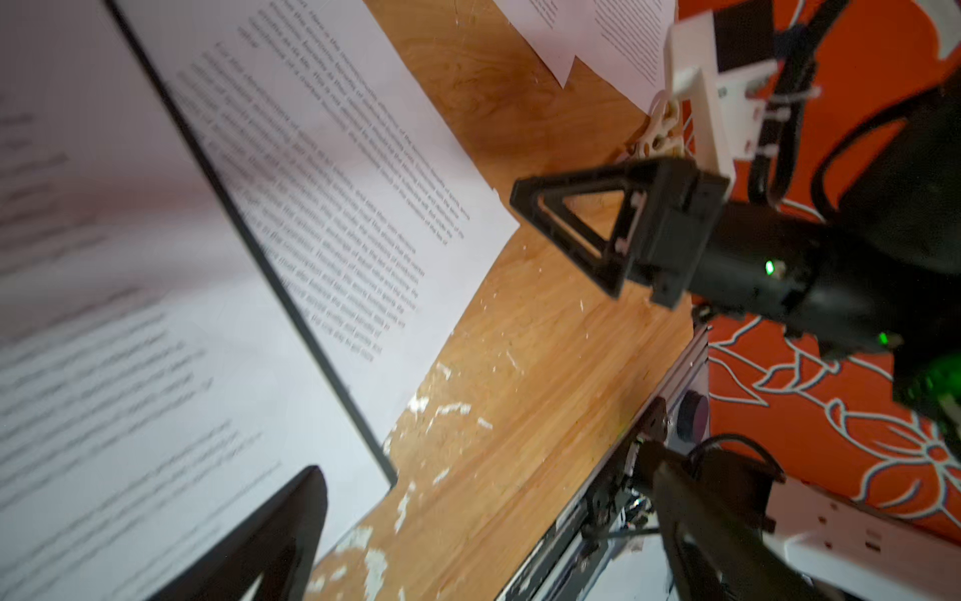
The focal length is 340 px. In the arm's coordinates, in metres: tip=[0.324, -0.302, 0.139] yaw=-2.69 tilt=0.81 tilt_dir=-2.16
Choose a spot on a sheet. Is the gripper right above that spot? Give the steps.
Sheet: at (378, 220)
Going straight down, the gripper lands at: (334, 375)
Gap right in the image ≈ 0.028 m
Gap up in the image ≈ 0.080 m
Image right, in the arm's axes = (cos(yaw), sin(yaw)) = (cos(-2.69), sin(-2.69)) = (-0.900, -0.436)
Image up, in the arm's axes = (-sin(yaw), cos(yaw)) = (0.436, -0.900)
Move = gap right * image right + gap up * image up = 0.028 * (-0.900, -0.436) + 0.080 * (0.436, -0.900) = (0.010, -0.084) m
New position = tip + move = (0.324, -0.302) + (0.010, -0.084) = (0.334, -0.386) m
Length of the move = sqrt(0.010^2 + (-0.084)^2) = 0.085 m
Lined up (within 0.02 m)? 0.085 >= 0.02, so no
